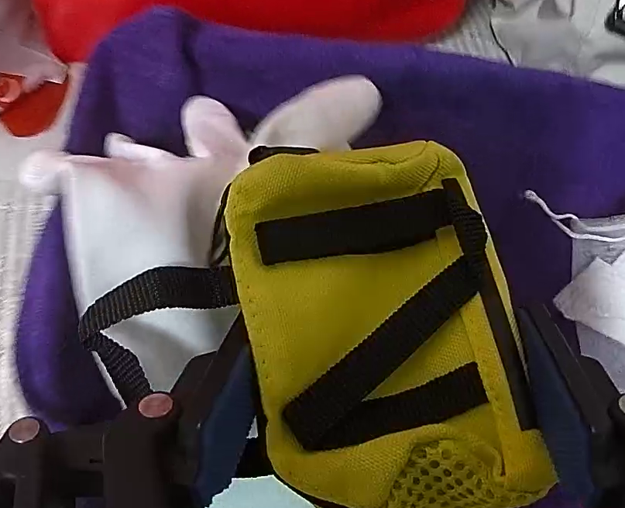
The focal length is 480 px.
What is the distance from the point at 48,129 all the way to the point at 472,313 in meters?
0.204

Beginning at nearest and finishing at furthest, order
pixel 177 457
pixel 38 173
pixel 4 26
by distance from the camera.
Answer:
pixel 177 457
pixel 38 173
pixel 4 26

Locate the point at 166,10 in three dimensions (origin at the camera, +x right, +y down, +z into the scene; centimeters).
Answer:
(-6.3, -9.5, 16.9)

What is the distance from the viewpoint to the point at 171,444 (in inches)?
3.04

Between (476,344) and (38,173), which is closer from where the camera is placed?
(476,344)

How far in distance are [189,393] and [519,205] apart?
0.189 m

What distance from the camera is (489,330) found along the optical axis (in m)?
0.103

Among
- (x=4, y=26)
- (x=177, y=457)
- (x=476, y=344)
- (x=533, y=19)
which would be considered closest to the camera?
(x=177, y=457)

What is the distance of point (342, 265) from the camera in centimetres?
11.4

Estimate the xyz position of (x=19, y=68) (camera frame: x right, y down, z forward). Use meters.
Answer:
(-0.157, -0.087, 0.200)

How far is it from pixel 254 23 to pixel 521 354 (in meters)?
0.188

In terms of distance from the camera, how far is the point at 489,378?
0.098 m

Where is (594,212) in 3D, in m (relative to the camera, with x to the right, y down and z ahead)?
(0.152, -0.020, 0.226)

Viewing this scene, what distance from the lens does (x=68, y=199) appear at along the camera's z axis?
0.357 ft

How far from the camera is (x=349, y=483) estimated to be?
94 mm

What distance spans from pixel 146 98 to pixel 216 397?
14.2cm

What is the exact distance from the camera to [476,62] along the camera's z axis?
0.209 m

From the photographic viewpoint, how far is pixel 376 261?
11.6 cm

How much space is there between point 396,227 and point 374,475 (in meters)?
0.059

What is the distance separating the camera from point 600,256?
0.193m

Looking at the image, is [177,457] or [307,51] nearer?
[177,457]

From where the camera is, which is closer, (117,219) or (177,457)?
(177,457)
